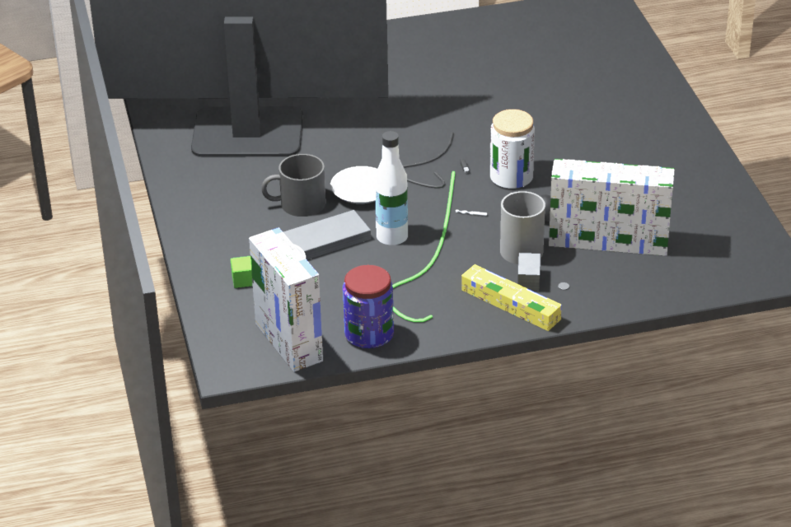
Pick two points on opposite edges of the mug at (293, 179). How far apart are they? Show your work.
True size ~ 11.9 cm
Edges: (293, 155), (293, 215)
Apparent size = 215 - 155 = 60 px
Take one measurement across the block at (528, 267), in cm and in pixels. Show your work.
True size ~ 6.9 cm
Edges: (528, 289), (529, 253)
Apparent size = sqrt((529 - 528)**2 + (289 - 253)**2) = 36 px
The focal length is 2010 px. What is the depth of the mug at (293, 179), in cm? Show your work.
Depth = focal length * true size / apparent size = 2010 * 11.9 / 60 = 398.6 cm
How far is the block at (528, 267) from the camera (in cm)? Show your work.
Depth = focal length * true size / apparent size = 2010 * 6.9 / 36 = 385.2 cm
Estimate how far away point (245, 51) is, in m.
3.960
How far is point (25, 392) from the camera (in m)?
4.677
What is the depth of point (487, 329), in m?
3.619
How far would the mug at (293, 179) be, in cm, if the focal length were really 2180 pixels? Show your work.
Depth = focal length * true size / apparent size = 2180 * 11.9 / 60 = 432.4 cm
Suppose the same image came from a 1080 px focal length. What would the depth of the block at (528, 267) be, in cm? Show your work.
Depth = focal length * true size / apparent size = 1080 * 6.9 / 36 = 207.0 cm
